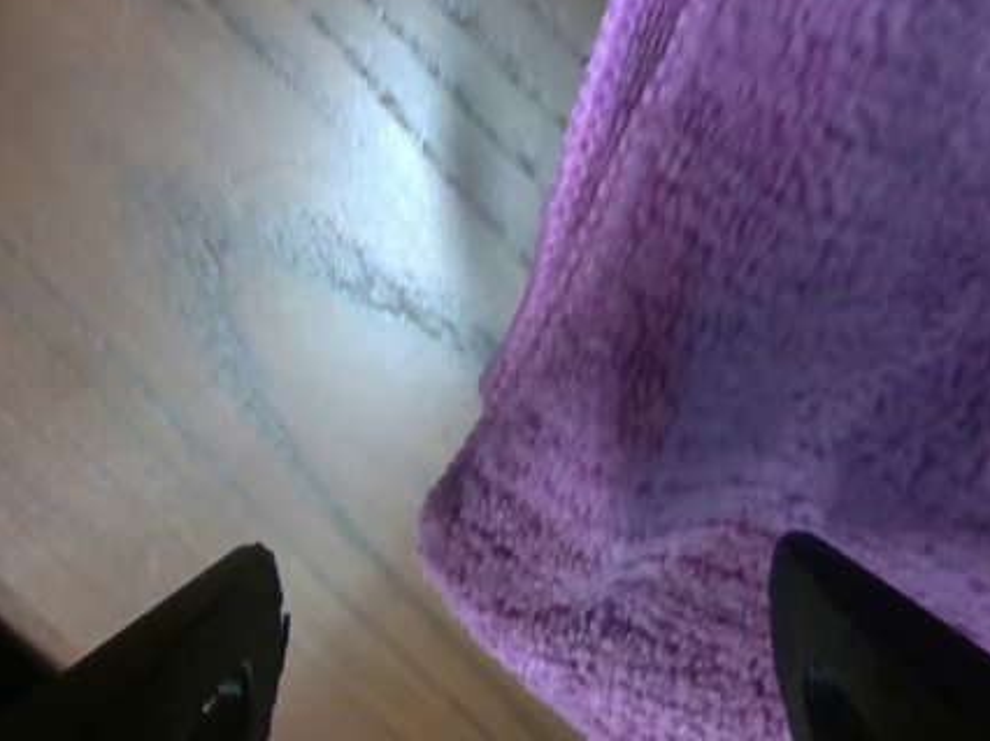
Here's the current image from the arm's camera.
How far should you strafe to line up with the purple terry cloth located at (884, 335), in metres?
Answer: 0.044m right, more or less.
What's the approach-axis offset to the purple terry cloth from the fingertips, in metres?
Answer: Roughly 0.008m.
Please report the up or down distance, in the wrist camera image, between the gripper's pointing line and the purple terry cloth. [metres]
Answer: Move 0.033m up.
